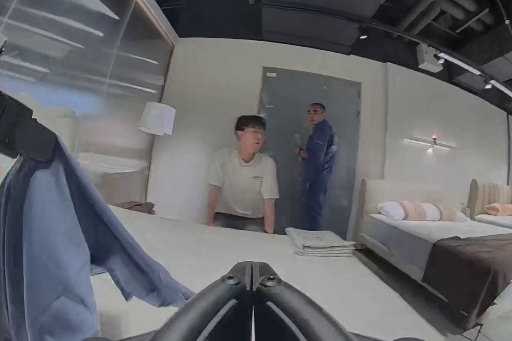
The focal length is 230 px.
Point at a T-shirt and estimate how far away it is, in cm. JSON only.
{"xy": [249, 183], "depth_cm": 150.2}
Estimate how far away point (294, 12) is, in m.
2.239
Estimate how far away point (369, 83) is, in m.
2.924
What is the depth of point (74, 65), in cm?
124.6
